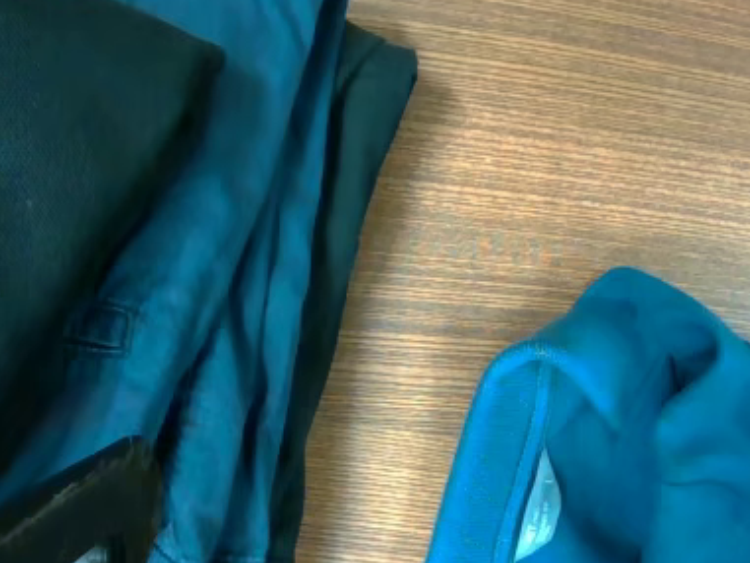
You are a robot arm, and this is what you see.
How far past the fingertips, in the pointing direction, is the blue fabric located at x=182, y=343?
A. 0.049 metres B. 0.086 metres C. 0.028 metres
B
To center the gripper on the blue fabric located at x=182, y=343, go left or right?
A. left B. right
A
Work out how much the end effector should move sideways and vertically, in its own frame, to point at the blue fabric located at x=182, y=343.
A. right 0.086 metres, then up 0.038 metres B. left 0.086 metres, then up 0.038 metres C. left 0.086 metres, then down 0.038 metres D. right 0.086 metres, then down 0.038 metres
C
